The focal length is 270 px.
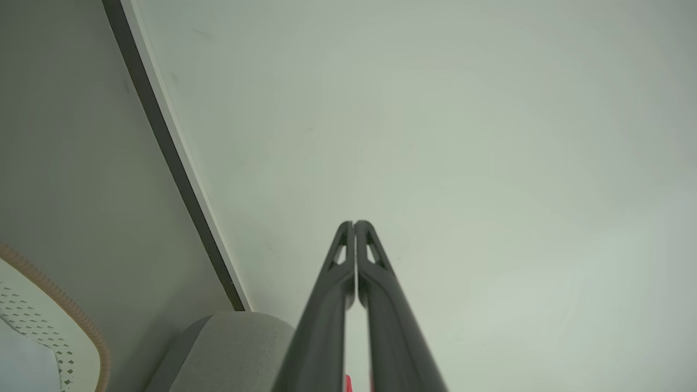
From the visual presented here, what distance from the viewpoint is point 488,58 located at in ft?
1.741

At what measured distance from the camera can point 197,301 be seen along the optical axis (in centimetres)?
77.2

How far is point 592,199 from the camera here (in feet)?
2.217

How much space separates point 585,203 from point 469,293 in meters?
0.416

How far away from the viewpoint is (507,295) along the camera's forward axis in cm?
86.5

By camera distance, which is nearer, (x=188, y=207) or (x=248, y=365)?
(x=248, y=365)

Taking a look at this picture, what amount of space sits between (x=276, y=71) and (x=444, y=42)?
34.9 cm

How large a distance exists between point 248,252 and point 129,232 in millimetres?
321

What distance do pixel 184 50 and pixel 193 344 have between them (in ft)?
2.217

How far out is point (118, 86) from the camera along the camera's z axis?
0.539 m

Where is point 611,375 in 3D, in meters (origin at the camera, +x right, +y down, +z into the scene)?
(1.140, 0.730, 1.076)

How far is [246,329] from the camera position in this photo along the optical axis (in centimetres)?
66.3

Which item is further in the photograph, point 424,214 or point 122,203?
point 424,214

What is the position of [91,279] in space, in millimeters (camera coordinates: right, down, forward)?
(-475, 133, 470)

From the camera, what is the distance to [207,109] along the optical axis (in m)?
0.606

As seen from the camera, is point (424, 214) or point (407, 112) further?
point (424, 214)

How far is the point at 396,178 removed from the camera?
0.675 meters

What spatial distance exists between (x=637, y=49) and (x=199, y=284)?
3.950 feet

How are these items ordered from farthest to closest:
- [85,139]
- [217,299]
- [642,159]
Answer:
1. [217,299]
2. [642,159]
3. [85,139]

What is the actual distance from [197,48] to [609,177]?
1010 millimetres

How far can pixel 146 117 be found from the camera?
608 millimetres

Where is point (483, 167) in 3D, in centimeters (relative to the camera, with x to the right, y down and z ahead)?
(33.1, -9.9, 65.0)

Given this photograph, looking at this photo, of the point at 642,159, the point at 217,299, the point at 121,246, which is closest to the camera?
the point at 121,246
